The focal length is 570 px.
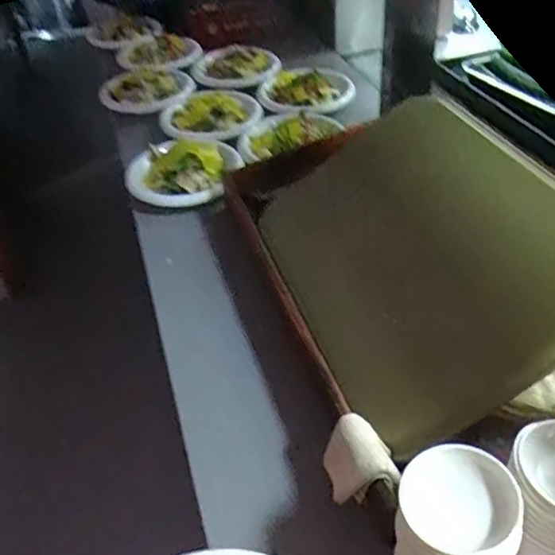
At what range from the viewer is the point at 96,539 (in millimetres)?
834

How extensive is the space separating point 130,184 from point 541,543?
0.894 meters

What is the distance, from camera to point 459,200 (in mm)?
870

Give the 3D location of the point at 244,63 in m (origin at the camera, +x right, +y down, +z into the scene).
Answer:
(-0.079, -0.516, 1.384)

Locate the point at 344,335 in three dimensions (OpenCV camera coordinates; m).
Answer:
(0.112, 0.096, 0.955)

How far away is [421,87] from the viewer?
98.8 centimetres

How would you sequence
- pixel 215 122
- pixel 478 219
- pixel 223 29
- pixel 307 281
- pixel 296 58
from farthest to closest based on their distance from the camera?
pixel 223 29, pixel 296 58, pixel 215 122, pixel 307 281, pixel 478 219

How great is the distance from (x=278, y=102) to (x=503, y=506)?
1011 mm

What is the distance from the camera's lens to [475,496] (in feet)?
1.478

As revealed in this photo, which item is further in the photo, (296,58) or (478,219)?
(296,58)

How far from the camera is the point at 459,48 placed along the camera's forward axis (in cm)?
153.8

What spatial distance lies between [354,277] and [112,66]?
1163 mm

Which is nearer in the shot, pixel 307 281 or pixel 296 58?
pixel 307 281

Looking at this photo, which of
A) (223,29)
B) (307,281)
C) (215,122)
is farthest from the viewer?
(223,29)

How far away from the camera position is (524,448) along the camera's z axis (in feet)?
1.537

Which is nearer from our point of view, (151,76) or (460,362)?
(460,362)

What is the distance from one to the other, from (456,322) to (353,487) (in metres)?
0.425

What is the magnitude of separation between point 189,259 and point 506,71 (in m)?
0.718

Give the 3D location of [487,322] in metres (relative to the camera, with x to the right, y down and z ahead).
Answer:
(0.319, 0.068, 0.875)

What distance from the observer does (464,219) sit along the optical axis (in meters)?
0.875

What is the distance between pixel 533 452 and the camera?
46.8 cm

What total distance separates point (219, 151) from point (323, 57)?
0.522 m

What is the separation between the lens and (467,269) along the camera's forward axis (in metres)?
0.883
